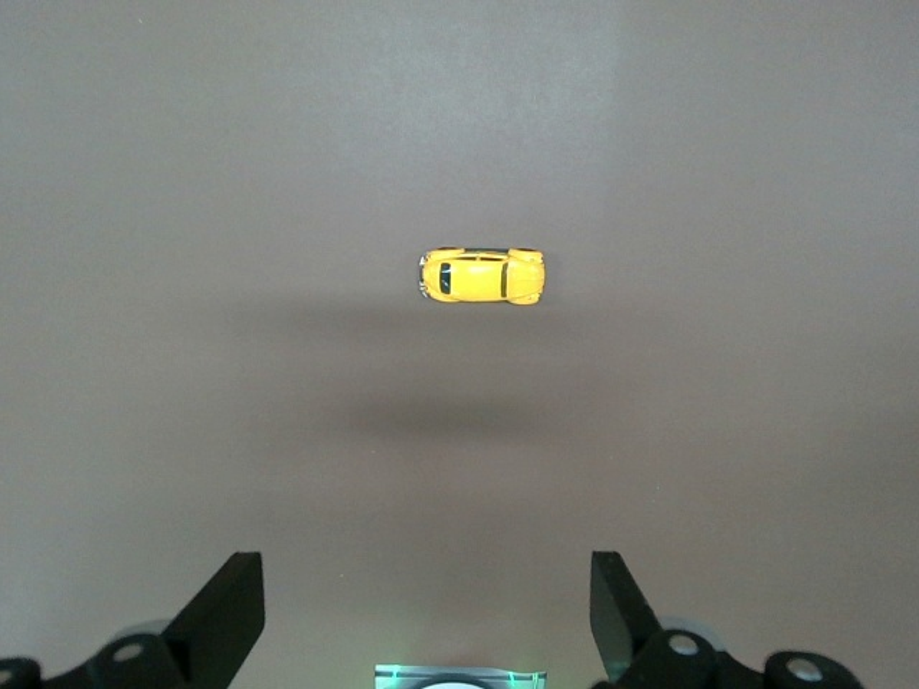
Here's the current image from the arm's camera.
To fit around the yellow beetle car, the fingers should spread 0.05 metres.
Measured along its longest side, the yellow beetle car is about 0.11 metres.
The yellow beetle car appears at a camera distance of 0.47 metres.
